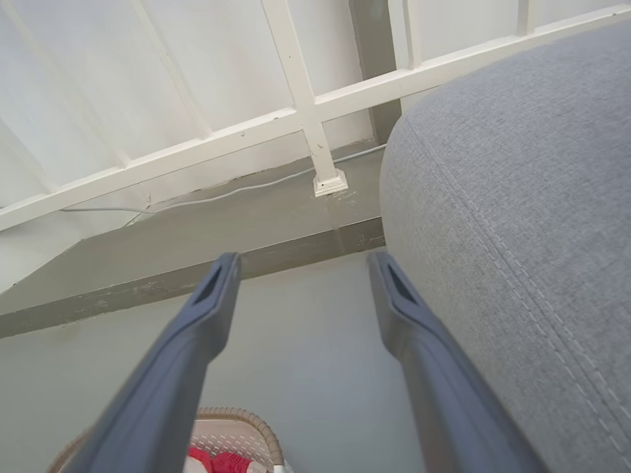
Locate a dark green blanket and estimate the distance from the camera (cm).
Not in view.
